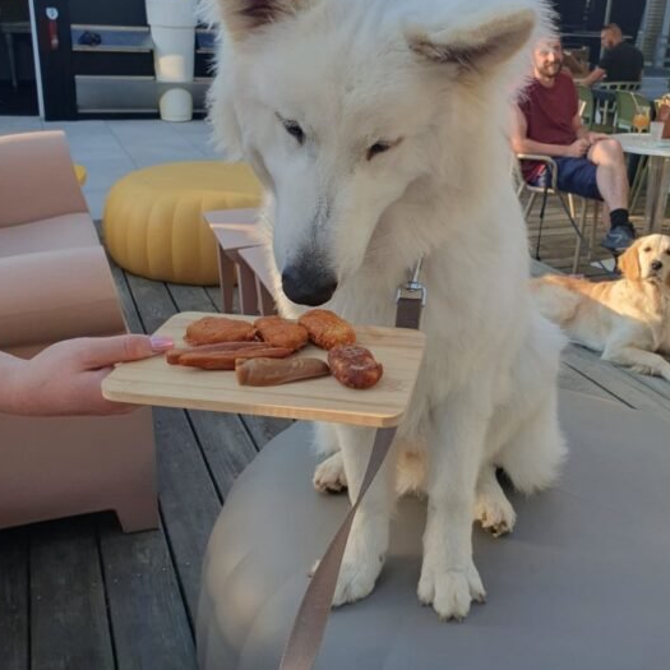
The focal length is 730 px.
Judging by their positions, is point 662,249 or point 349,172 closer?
point 349,172

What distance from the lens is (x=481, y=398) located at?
4.51 feet

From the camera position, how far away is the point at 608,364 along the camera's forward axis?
370 centimetres

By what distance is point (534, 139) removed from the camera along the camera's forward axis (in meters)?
5.26

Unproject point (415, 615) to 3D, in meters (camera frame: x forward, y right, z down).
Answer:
(1.37, 0.15, 0.52)

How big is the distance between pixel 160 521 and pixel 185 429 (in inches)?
21.8

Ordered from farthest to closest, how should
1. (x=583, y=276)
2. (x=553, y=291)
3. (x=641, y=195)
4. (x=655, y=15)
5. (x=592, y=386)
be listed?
1. (x=655, y=15)
2. (x=641, y=195)
3. (x=583, y=276)
4. (x=553, y=291)
5. (x=592, y=386)

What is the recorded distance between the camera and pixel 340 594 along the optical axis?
1406 mm

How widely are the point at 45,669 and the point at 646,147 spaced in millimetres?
4637

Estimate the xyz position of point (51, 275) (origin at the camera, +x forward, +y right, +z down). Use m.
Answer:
(1.93, -0.74, -0.16)

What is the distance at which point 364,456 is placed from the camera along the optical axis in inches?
58.9

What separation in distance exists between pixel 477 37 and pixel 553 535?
1.03 m

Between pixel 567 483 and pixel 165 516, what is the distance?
1.29 m

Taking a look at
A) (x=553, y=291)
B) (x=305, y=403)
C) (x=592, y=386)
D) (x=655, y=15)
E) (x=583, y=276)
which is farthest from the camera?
(x=655, y=15)

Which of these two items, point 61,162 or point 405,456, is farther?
point 61,162

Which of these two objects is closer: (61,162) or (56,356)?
(56,356)

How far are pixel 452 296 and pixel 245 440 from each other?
1652mm

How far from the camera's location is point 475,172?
3.99 feet

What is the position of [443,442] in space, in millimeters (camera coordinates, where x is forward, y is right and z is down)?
(1411, 210, 207)

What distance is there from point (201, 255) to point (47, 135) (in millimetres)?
1021

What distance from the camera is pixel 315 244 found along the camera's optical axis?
1.07 meters

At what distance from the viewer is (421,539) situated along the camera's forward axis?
1567 mm

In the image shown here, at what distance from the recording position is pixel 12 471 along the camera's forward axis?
6.87ft
